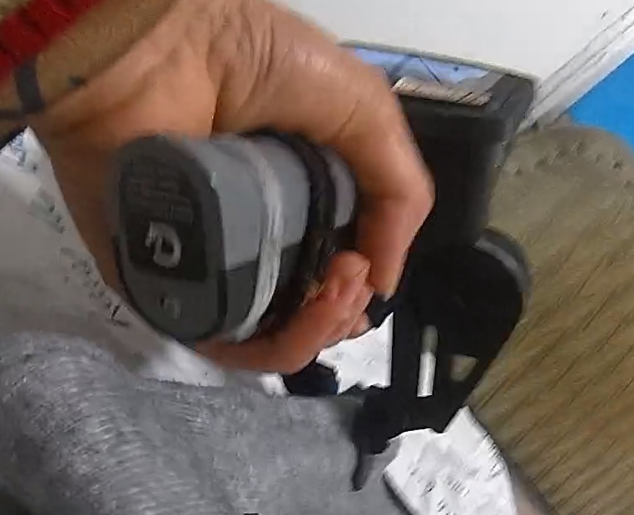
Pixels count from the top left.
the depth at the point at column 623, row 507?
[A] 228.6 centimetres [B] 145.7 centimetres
[B] 145.7 centimetres
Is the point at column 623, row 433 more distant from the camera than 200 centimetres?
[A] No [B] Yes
[A] No
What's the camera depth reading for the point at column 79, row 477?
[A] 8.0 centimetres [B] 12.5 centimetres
[A] 8.0 centimetres
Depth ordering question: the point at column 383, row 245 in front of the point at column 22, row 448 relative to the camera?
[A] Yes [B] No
[B] No
